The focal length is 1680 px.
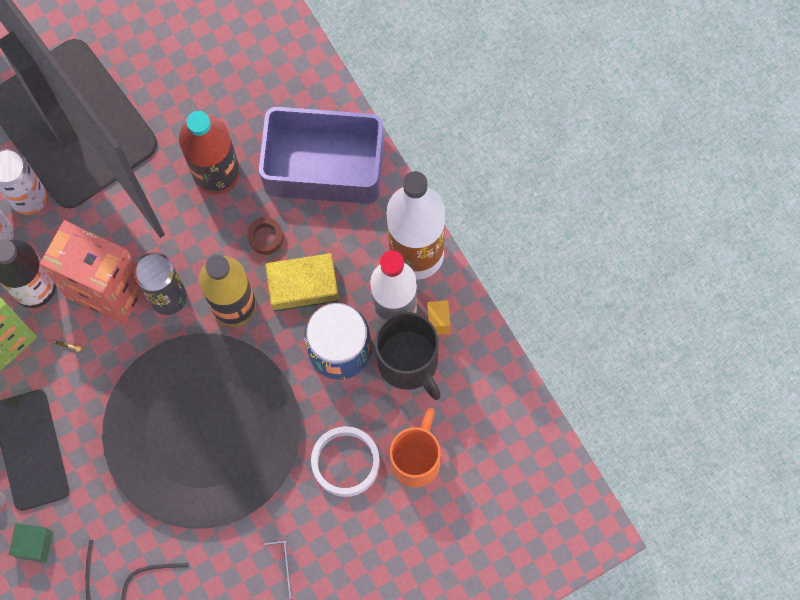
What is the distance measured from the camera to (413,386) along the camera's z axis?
2.298 m

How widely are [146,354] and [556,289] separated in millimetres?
1001

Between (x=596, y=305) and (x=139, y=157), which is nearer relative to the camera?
(x=139, y=157)

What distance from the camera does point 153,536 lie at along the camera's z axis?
226.7 centimetres

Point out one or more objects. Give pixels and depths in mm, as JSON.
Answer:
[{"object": "box", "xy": [92, 272], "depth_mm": 2192}]

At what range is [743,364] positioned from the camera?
119.68 inches

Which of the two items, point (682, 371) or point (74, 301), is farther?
point (682, 371)

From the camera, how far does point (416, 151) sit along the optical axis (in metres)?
3.158

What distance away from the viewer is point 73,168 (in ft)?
7.865

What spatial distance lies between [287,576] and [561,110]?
126.2 cm

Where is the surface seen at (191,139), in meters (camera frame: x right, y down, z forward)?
(-0.277, -0.213, 2.238)

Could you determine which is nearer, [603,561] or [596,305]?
[603,561]

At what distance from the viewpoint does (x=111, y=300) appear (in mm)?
2237

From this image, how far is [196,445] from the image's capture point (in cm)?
229.5

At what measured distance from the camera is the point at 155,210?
7.839 ft

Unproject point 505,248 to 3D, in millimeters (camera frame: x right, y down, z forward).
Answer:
(194, -95, 3105)

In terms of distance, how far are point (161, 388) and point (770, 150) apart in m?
1.375

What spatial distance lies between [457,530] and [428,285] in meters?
0.344
